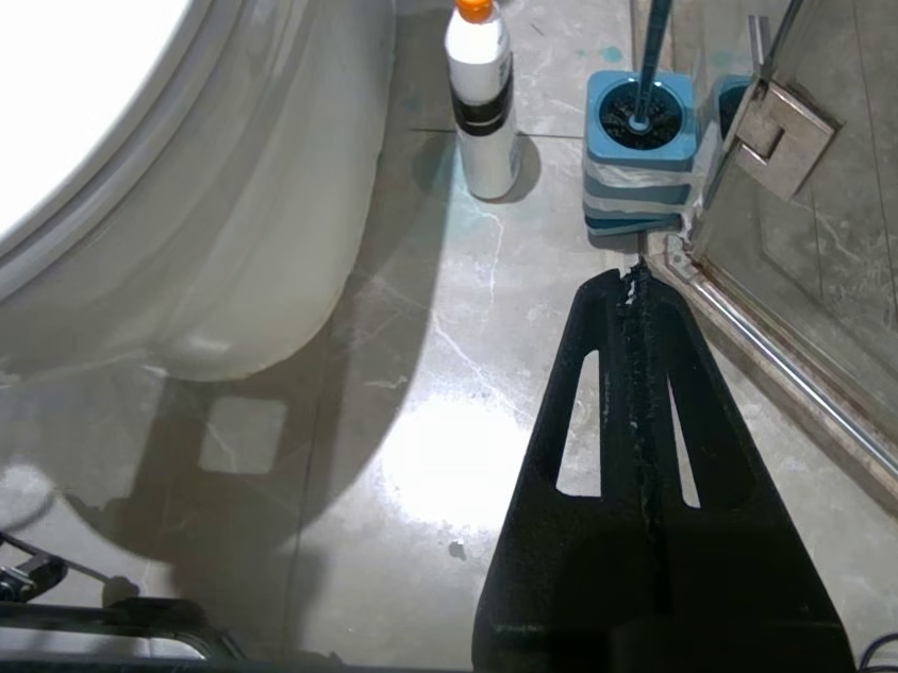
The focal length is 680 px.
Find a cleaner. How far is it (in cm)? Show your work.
Position in the image: (478, 36)
Edges: (451, 89), (512, 81)
Size in the image = sqrt((512 - 451)**2 + (89 - 81)**2) = 62 px
True size ~ 5.7 cm
Depth = focal length * true size / size in the image = 680 * 5.7 / 62 = 62.5 cm
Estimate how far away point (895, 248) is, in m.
0.466
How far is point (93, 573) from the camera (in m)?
0.645
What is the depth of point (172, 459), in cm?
68.0
